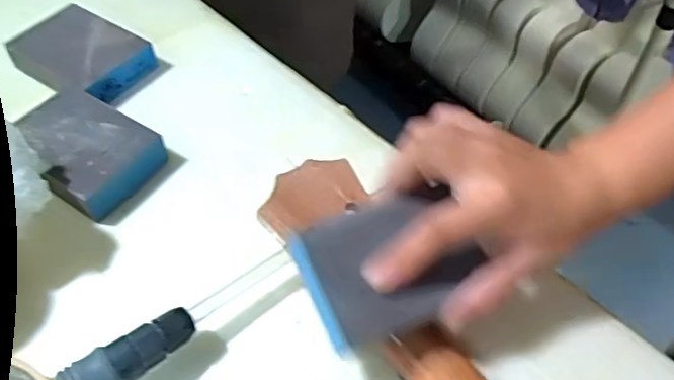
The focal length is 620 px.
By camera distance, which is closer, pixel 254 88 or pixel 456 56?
pixel 254 88

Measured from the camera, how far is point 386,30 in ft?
4.672

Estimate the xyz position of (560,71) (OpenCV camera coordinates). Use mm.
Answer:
(404, -214, 1112)

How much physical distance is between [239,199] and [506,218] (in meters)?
0.195

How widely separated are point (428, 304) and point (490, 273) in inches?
1.52

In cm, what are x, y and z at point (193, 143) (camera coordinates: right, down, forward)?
(-10.7, -3.5, 46.3)

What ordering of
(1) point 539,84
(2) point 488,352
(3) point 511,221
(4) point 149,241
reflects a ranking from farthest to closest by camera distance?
1. (1) point 539,84
2. (4) point 149,241
3. (2) point 488,352
4. (3) point 511,221

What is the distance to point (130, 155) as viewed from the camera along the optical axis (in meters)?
0.423

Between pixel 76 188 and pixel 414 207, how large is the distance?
21.9 centimetres

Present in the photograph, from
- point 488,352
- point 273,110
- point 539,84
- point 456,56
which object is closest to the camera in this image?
point 488,352

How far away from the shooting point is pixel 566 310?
37.7 centimetres

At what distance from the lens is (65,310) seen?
0.382 metres

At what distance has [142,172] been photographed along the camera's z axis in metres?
0.424

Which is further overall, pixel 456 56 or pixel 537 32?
pixel 456 56

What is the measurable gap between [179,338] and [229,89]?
0.230 metres

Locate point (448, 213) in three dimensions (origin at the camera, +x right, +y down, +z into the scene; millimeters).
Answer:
(59, 12, 325)

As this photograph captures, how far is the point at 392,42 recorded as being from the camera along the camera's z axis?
4.778 feet

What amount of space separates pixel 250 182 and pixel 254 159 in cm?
2.0

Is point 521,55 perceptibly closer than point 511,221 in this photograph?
No

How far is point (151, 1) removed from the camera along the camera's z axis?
0.572 m

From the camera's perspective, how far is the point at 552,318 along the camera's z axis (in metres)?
0.375

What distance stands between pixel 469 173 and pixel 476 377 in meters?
0.110

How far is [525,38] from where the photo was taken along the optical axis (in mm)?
1136
